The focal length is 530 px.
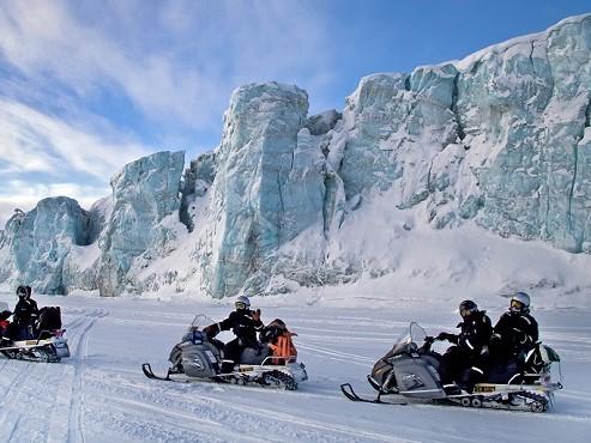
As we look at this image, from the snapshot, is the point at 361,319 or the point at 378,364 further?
the point at 361,319

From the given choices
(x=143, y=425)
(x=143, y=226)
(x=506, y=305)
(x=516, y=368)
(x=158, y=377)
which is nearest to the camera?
(x=143, y=425)

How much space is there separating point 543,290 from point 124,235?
35.5 metres

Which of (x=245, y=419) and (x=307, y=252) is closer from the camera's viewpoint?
(x=245, y=419)

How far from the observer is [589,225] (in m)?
29.5

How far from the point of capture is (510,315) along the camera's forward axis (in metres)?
6.90

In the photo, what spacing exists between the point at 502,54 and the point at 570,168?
27.5 feet

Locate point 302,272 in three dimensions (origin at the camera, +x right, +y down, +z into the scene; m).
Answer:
(0.45, 3.38, 35.30)

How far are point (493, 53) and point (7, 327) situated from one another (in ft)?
108

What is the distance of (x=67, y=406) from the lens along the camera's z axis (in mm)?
6082

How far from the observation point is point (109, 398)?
261 inches

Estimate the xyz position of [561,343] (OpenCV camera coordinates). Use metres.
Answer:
(6.80, 3.12, 14.04)

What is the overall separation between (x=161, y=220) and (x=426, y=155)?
81.8ft

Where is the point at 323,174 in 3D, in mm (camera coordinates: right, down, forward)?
(1925, -3352, 37769)

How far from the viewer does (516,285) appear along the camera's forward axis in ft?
94.4

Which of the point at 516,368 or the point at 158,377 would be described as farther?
the point at 158,377

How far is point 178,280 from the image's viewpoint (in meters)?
43.6

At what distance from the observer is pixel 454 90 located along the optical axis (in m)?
37.0

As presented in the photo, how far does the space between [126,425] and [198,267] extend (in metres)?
37.5

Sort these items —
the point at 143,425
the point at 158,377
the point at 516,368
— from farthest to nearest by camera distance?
the point at 158,377 → the point at 516,368 → the point at 143,425

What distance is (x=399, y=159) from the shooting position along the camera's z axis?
3755cm

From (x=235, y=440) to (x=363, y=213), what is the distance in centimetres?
3241

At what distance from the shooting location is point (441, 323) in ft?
62.3
